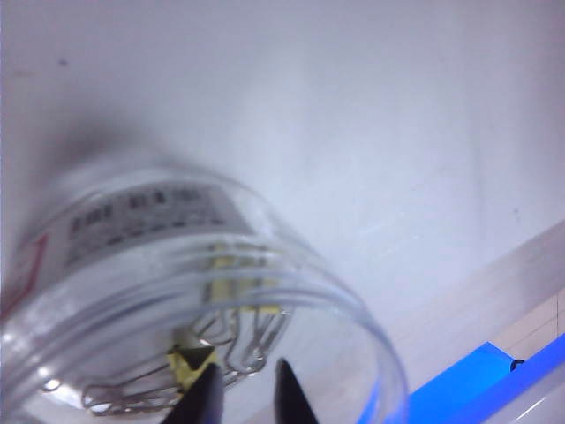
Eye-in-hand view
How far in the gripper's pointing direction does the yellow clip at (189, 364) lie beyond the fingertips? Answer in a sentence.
The along-axis distance from the fingertips to the yellow clip at (189, 364) works out to 2.7 cm.

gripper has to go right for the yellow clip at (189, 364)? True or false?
false

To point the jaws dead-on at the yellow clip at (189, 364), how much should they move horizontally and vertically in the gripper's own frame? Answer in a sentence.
Aligning the claw with the yellow clip at (189, 364) in the tool frame takes 2.4 cm left and 2.9 cm down.

